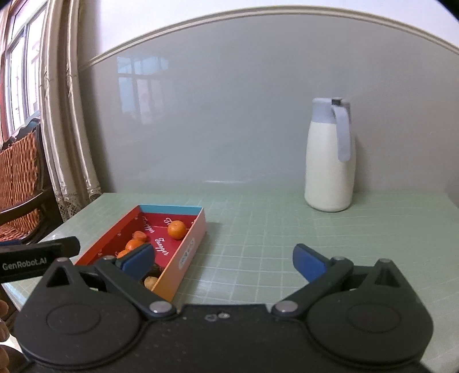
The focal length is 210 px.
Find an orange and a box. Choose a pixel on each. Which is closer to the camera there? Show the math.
Orange: pixel (176, 229), depth ≈ 41.8 cm
Box: pixel (189, 244), depth ≈ 35.9 cm
Comparison: 35.9 < 41.8
Closer to the camera: box
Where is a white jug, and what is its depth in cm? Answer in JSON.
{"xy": [330, 160], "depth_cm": 41.6}
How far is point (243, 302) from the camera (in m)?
0.275
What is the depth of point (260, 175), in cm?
60.5
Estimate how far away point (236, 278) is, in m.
0.324
